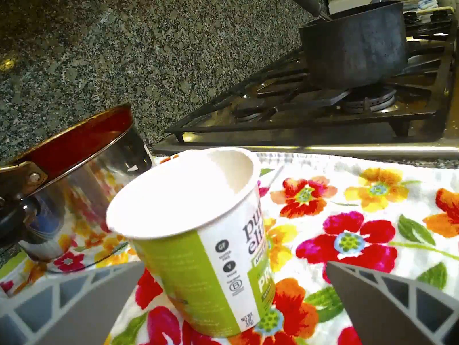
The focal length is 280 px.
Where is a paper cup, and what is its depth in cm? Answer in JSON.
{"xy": [197, 229], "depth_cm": 11.6}
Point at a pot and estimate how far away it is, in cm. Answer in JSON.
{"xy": [46, 201], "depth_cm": 23.8}
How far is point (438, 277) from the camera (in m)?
0.148
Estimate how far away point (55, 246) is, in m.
0.264
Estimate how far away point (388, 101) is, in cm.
36.4
